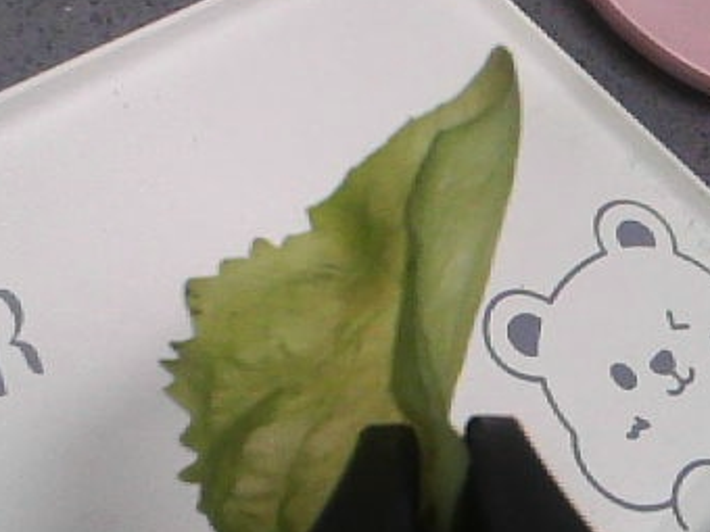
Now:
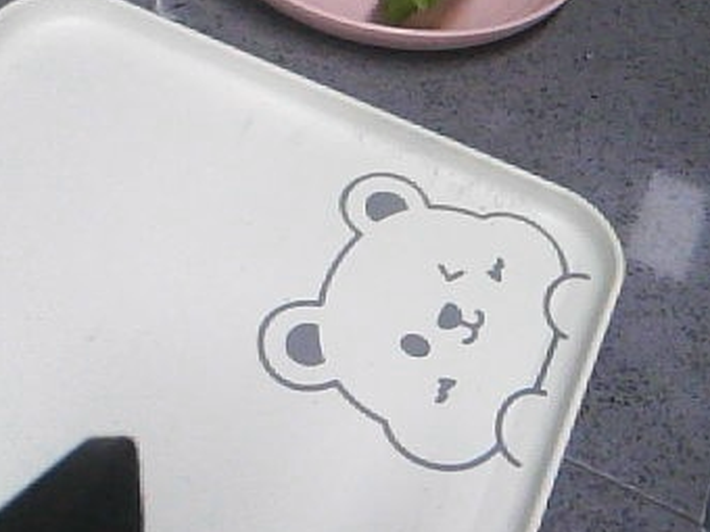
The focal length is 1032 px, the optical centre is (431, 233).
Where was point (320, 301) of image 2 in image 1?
[550, 299]
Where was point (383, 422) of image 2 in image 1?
[572, 433]
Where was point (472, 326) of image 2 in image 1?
[682, 380]
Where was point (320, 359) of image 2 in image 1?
[534, 353]
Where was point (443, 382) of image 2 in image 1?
[639, 421]
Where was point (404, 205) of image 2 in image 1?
[652, 242]
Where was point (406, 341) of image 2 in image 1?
[616, 368]
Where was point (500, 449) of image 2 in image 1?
[671, 506]
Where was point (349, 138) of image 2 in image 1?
[623, 160]
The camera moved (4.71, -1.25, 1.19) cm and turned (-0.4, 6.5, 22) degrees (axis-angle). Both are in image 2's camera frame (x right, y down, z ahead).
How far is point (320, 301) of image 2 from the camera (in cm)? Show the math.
Match in image 1: (550, 299)
Lens distortion: small
Without the rotation = (550, 299) rotated by (0.4, -6.5, -22) degrees = (450, 265)
Shift in x = 450 − 320 = 130 px
Pixels from centre = 450 − 431 = 19 px
Depth = (focal length × move right − pixels from centre × move ahead) / shift = (1032 × 4.71 − 19 × 1.19) / 130 = (4860.72 − 22.61) / 130 = 4838.11 / 130 = 37.2 cm
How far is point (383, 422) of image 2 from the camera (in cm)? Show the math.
Match in image 1: (572, 433)
Lens distortion: small
Without the rotation = (572, 433) rotated by (0.4, -6.5, -22) degrees = (519, 379)
Shift in x = 519 − 383 = 136 px
Pixels from centre = 519 − 431 = 88 px
Depth = (focal length × move right − pixels from centre × move ahead) / shift = (1032 × 4.71 − 88 × 1.19) / 136 = (4860.72 − 104.72) / 136 = 4756 / 136 = 35.0 cm
